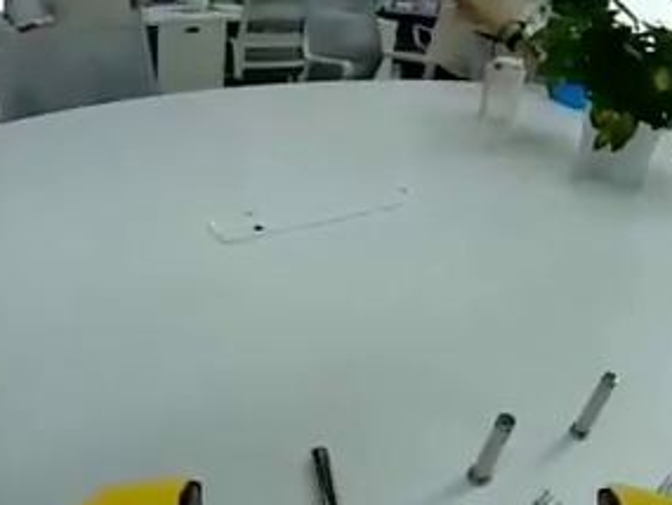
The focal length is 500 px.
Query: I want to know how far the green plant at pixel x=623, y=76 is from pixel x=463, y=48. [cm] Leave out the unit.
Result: 97.1
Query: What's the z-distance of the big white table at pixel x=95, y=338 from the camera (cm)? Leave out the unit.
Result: 36.7
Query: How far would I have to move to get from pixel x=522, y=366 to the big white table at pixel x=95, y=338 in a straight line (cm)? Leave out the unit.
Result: 34.8
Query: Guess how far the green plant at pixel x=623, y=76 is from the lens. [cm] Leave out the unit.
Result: 67.3
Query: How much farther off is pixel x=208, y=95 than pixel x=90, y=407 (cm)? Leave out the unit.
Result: 69.2
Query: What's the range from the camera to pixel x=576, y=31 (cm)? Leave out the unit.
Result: 71.6
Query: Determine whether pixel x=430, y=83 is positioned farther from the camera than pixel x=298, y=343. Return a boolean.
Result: True
